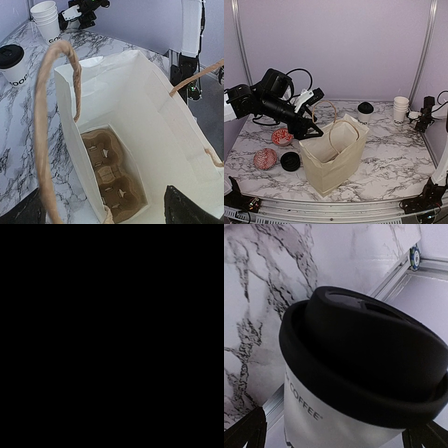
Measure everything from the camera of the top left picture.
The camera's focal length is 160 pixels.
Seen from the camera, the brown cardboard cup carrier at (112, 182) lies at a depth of 32.3 cm.
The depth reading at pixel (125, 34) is 67.2 cm.
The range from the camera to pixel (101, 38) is 61.4 cm.
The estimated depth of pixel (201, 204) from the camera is 14.9 cm.
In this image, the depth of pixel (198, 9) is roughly 31.8 cm.
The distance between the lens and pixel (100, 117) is 31.3 cm.
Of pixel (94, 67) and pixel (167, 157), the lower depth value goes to pixel (94, 67).
